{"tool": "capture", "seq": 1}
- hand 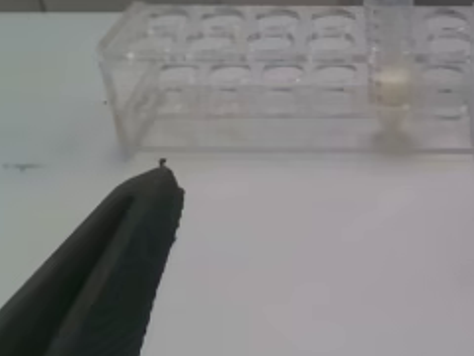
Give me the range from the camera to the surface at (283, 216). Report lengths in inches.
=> 15
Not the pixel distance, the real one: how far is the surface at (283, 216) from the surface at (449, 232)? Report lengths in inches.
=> 4
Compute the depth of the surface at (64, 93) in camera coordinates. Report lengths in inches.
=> 21
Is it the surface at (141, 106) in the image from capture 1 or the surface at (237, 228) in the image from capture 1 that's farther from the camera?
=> surface at (141, 106) in the image from capture 1
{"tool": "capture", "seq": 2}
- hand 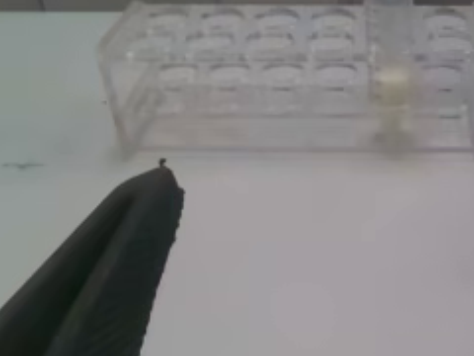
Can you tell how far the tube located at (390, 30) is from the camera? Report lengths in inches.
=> 15
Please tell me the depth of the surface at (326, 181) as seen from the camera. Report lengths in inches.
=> 15
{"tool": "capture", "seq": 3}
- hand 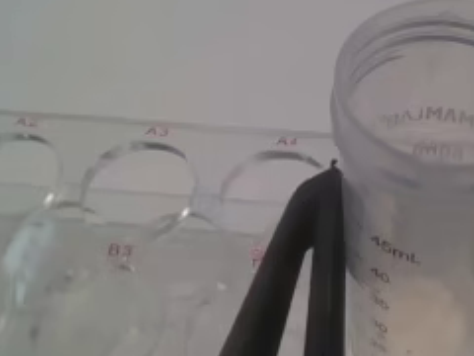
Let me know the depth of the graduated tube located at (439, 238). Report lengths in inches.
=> 4
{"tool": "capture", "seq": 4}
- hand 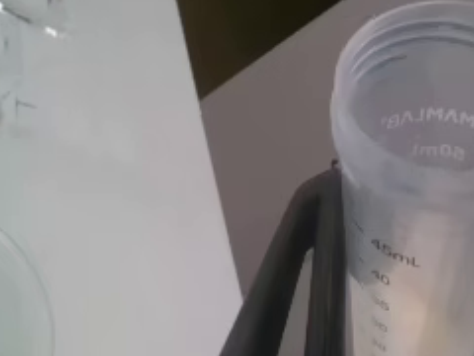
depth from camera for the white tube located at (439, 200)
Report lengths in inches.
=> 4
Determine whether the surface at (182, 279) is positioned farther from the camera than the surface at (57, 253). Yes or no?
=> yes
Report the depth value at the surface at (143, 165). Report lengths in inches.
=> 17
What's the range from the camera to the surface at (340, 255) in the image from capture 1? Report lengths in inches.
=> 13
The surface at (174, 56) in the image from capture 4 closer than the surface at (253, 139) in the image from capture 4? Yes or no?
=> yes
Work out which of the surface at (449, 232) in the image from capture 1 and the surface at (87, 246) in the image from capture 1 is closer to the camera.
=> surface at (87, 246) in the image from capture 1
